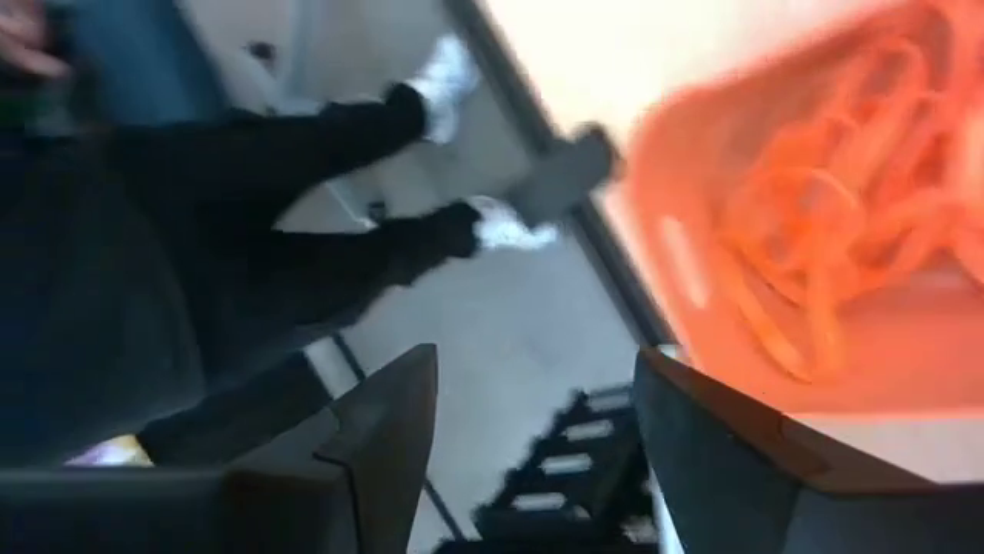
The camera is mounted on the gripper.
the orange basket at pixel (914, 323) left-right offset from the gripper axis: 120mm right
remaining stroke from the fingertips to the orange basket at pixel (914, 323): 43mm
